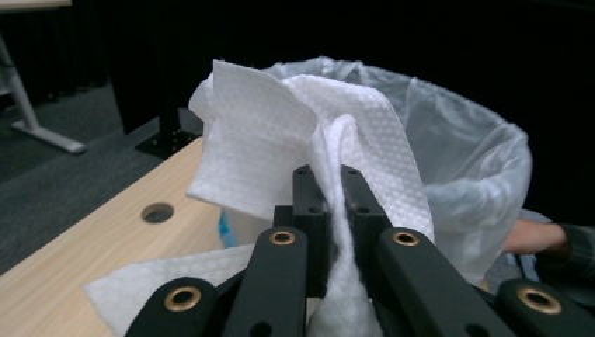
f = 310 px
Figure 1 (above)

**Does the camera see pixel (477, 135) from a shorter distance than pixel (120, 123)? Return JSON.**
{"value": true}

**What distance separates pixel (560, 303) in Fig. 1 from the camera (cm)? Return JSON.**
{"value_cm": 5.5}

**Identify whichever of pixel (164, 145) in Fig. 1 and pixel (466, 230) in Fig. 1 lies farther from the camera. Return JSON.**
{"value": "pixel (164, 145) in Fig. 1"}

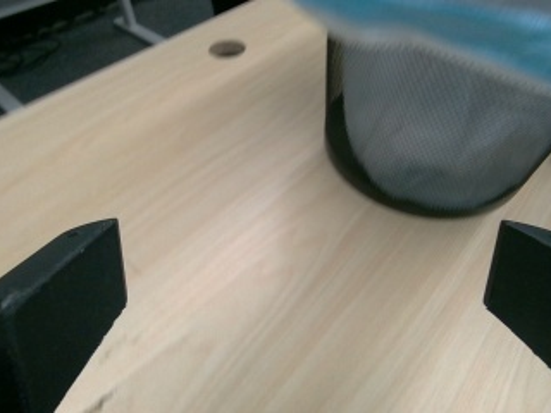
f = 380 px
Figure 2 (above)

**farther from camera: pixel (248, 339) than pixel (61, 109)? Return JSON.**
{"value": false}

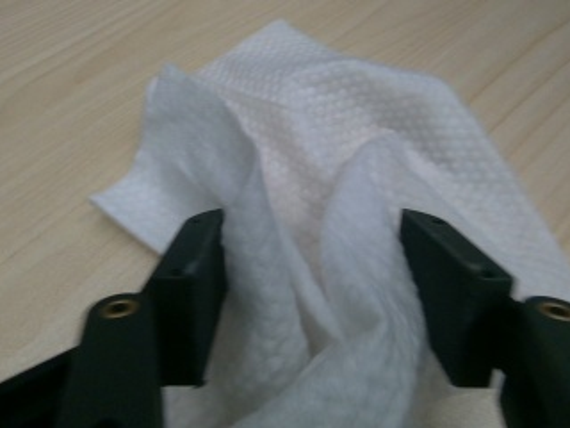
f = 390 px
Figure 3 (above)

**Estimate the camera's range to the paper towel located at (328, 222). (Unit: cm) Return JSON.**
{"value_cm": 9.3}

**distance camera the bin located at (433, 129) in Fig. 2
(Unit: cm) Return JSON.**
{"value_cm": 24.8}

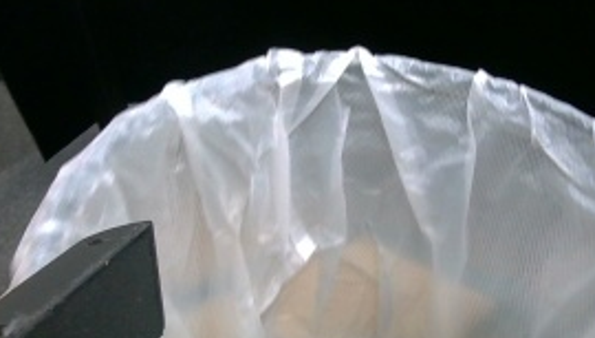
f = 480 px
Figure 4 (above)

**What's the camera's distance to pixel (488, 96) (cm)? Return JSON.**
{"value_cm": 23.8}

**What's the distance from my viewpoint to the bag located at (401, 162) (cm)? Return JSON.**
{"value_cm": 27.0}

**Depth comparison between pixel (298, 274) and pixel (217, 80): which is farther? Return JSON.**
{"value": "pixel (298, 274)"}

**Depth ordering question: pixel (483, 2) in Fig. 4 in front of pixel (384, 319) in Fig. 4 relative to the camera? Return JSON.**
{"value": false}

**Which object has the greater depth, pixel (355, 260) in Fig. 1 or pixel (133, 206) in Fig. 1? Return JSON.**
{"value": "pixel (133, 206) in Fig. 1"}

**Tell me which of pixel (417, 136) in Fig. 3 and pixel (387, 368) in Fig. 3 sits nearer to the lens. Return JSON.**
{"value": "pixel (387, 368) in Fig. 3"}

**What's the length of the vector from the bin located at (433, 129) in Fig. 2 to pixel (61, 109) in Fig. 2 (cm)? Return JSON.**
{"value_cm": 38.8}

